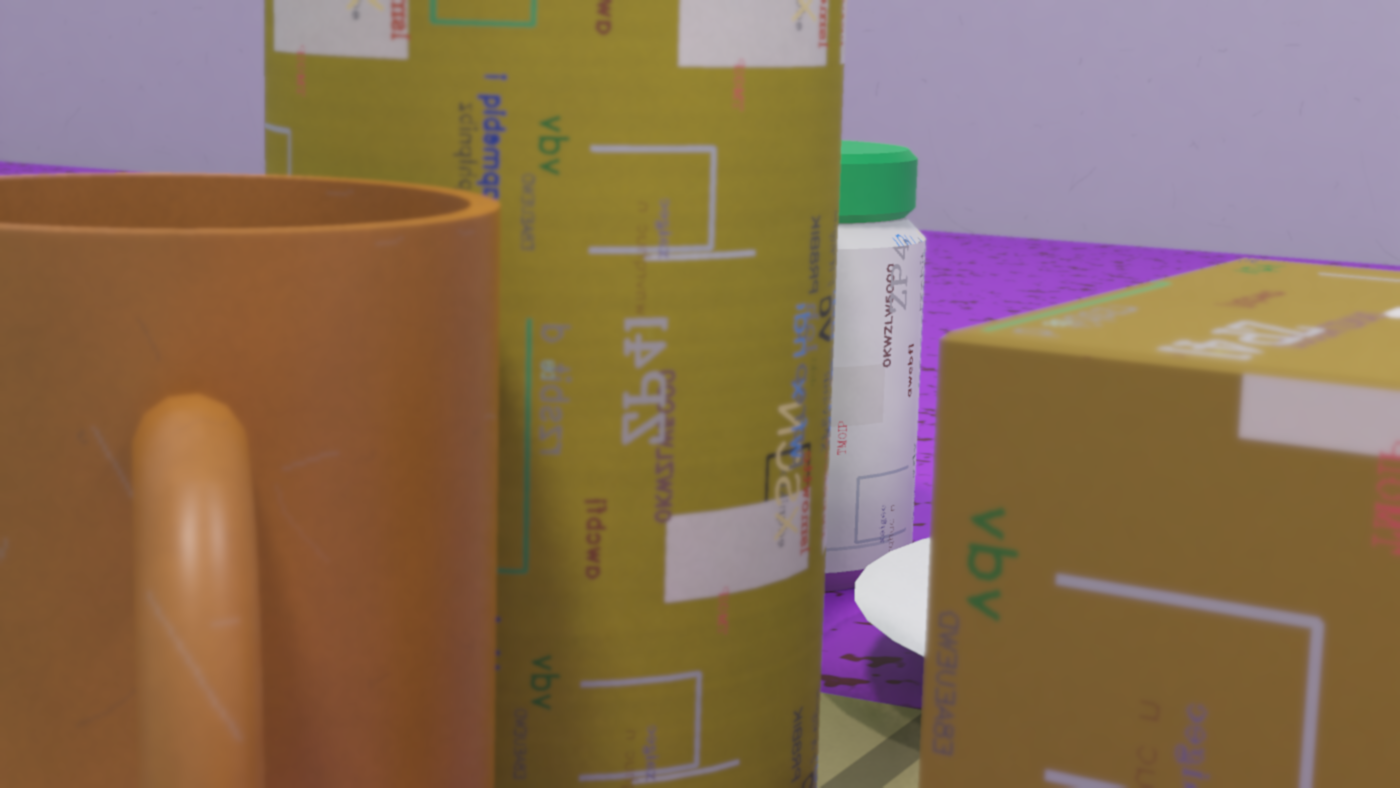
the spot at pixel x=568, y=329 farther than the spot at pixel x=129, y=617 by: 6 cm
the spot at pixel x=367, y=635 range from camera: 22 cm
the spot at pixel x=63, y=544 depth: 21 cm
true distance the spot at pixel x=568, y=329 to the spot at pixel x=735, y=144: 3 cm
camera depth of the spot at pixel x=735, y=144: 27 cm
